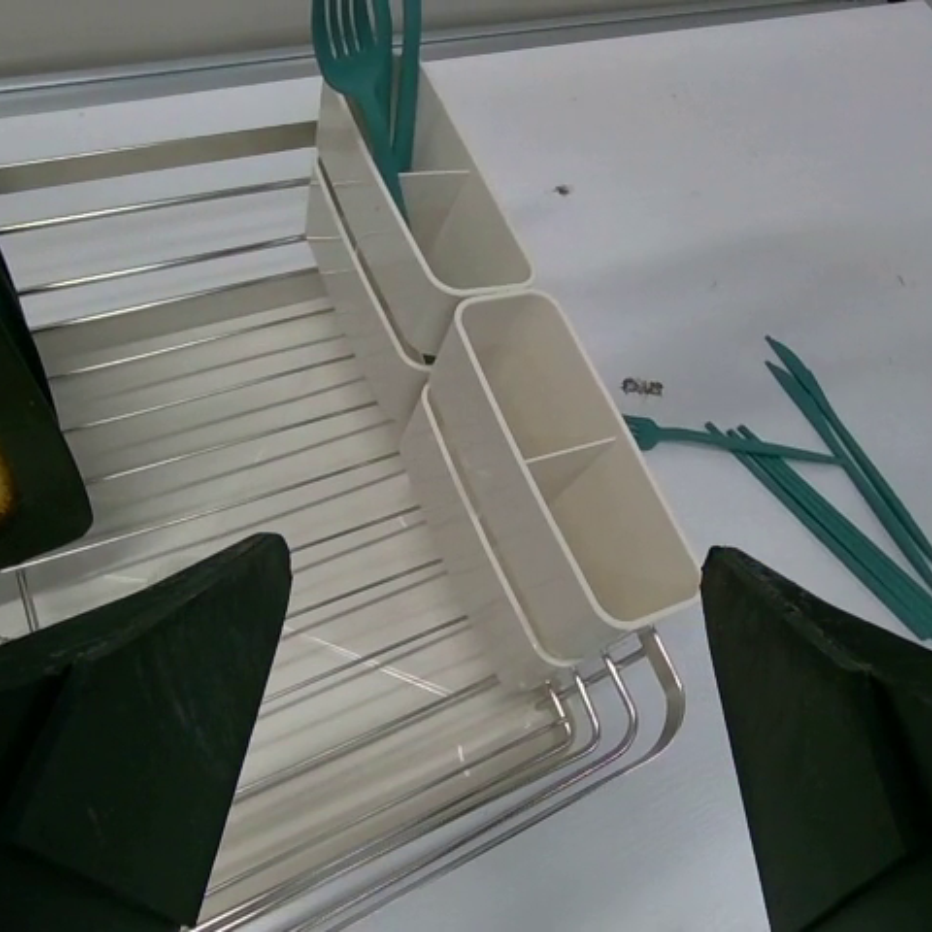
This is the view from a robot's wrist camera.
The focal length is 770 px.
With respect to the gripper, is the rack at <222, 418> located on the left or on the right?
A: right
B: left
B
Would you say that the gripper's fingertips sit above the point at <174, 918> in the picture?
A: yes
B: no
A
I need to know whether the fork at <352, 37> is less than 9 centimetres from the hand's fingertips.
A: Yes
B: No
B
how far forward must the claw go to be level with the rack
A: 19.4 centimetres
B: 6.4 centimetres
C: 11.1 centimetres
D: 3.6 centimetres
A
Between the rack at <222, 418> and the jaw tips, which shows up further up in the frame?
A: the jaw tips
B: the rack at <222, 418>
B
